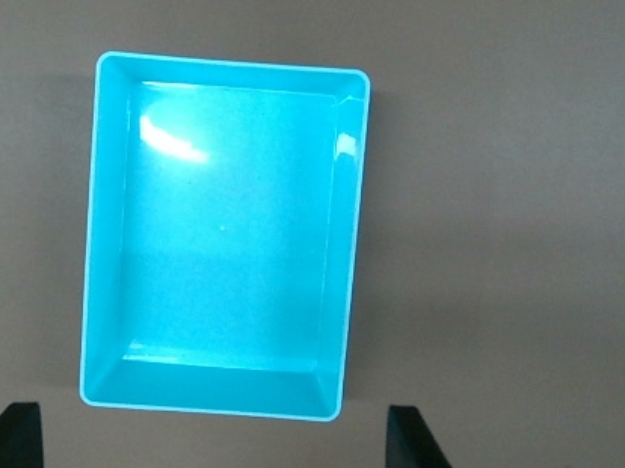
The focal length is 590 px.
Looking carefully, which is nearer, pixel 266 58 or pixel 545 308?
pixel 266 58

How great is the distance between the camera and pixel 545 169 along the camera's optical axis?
0.650 meters

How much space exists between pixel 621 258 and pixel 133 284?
52.8 centimetres

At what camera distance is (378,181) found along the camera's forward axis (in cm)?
62.9

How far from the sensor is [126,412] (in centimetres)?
62.2

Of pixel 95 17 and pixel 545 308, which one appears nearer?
pixel 95 17

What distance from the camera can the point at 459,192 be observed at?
0.641 m

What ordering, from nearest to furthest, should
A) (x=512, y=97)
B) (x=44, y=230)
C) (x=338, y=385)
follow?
(x=338, y=385) < (x=44, y=230) < (x=512, y=97)

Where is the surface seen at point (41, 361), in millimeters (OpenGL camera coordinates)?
(-291, -138, -605)

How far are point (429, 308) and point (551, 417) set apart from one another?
0.608 ft

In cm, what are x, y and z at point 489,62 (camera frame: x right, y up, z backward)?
(18.5, 18.1, -63.1)

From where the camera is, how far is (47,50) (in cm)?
57.4

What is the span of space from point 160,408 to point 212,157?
10.06 inches

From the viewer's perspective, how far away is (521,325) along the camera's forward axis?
663 mm

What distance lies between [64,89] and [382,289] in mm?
396

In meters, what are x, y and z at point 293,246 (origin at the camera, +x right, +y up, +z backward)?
(-0.021, -0.013, -0.629)

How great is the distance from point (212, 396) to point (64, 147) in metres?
0.297

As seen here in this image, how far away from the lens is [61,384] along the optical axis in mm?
610

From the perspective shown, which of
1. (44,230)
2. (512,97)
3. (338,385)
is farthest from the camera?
(512,97)

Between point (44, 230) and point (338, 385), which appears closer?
point (338, 385)

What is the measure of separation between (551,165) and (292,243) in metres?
0.290

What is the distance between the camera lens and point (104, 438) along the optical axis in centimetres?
62.2

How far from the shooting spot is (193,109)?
0.601 m
